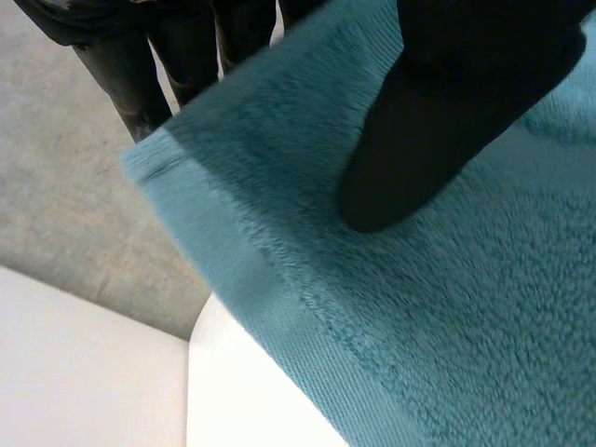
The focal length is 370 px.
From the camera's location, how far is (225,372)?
34.9cm

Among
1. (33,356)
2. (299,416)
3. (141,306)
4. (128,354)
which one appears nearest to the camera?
(299,416)

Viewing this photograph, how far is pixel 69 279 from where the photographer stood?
486 millimetres

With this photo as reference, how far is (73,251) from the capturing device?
0.480 meters

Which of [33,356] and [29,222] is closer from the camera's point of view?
[33,356]

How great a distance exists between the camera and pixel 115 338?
1.435 feet

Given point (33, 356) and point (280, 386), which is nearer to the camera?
point (280, 386)

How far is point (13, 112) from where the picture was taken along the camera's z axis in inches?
16.89

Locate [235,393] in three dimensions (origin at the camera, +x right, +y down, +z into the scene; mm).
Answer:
(-54, 142, 309)

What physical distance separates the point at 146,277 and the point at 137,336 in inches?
3.31

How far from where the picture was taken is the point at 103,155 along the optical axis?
465 mm

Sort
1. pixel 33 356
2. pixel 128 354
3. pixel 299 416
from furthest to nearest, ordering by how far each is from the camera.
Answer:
pixel 128 354, pixel 33 356, pixel 299 416

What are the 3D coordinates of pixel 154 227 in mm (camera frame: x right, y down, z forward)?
(-199, 2, 502)

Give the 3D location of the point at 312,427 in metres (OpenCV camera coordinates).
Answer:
(0.008, 0.116, 0.209)

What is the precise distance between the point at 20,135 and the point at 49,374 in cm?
28.8

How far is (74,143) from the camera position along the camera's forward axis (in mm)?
454

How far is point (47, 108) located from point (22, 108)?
0.082 feet

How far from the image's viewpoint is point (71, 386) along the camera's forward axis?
33.2cm

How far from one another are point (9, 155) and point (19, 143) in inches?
0.69

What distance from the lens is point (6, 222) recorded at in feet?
1.484

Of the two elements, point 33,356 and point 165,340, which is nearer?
point 33,356

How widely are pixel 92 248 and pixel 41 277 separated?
0.074m

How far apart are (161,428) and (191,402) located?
0.044m
